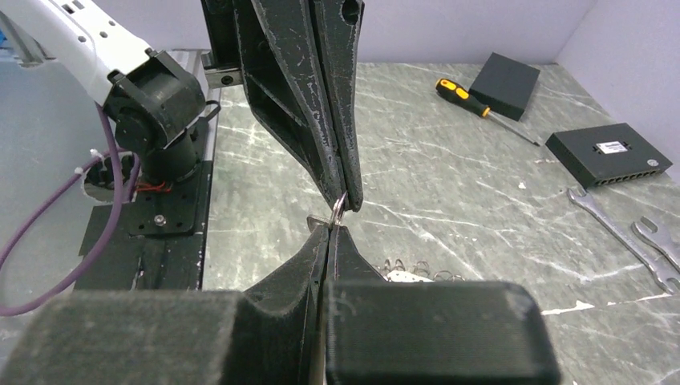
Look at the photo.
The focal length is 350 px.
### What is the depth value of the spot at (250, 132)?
20.2 inches.

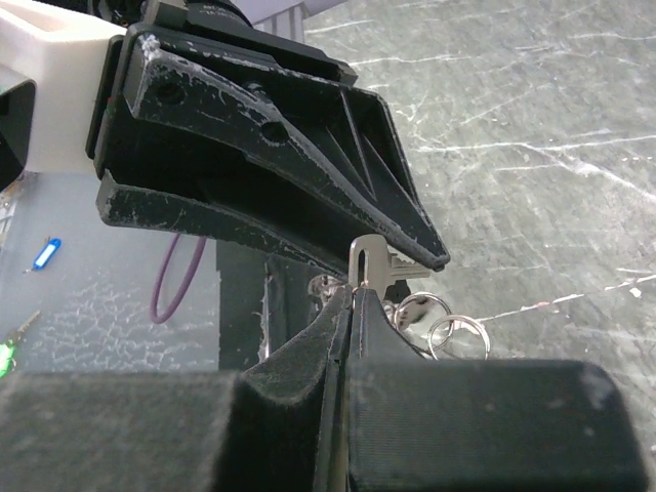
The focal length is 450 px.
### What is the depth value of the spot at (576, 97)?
16.3 inches.

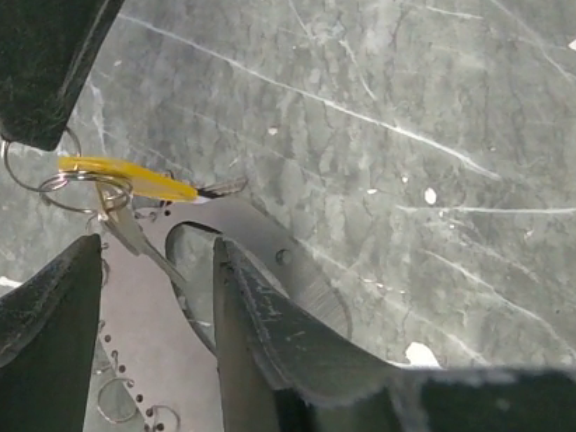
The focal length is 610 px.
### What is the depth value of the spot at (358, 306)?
12.2 inches.

